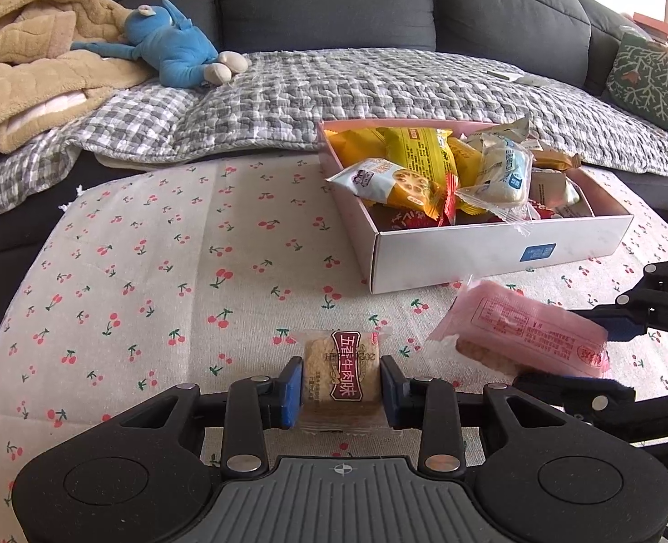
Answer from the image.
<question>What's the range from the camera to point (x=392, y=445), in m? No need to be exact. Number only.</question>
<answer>0.14</answer>
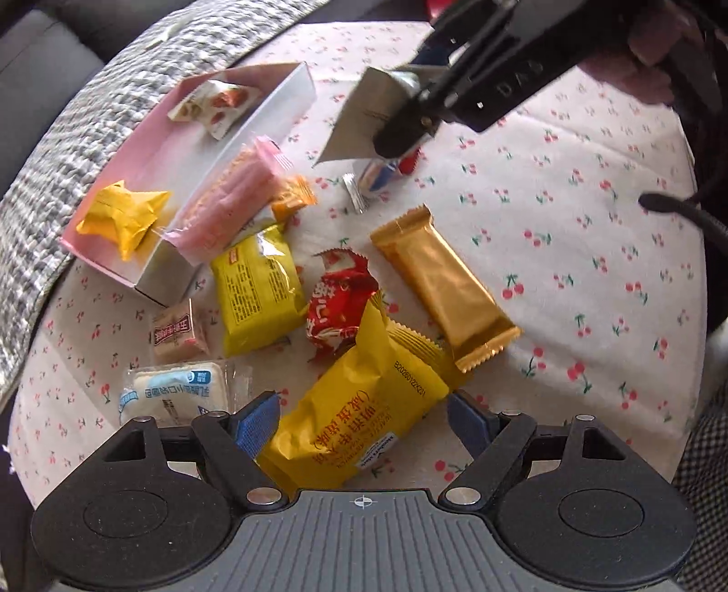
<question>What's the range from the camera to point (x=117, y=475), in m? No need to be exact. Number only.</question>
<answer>0.06</answer>
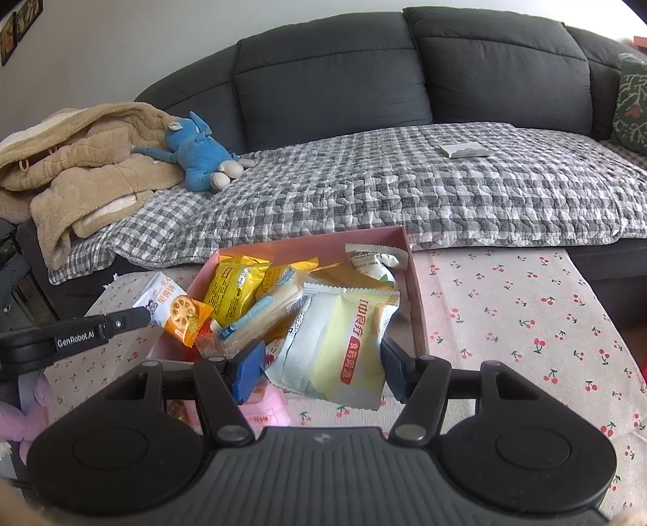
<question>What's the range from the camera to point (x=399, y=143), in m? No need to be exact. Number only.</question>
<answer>0.59</answer>
